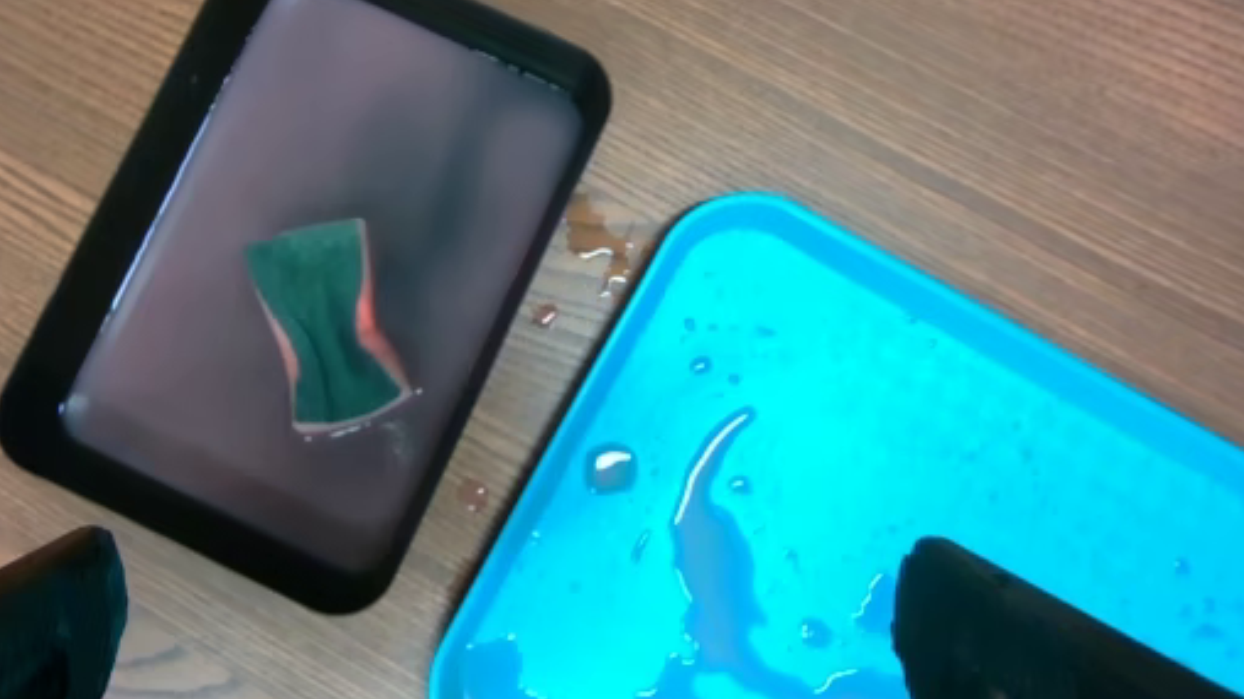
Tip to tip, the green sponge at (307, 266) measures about 9.1 centimetres.
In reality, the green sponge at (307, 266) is 4.5 centimetres wide.
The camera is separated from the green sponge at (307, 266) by 35.6 centimetres.
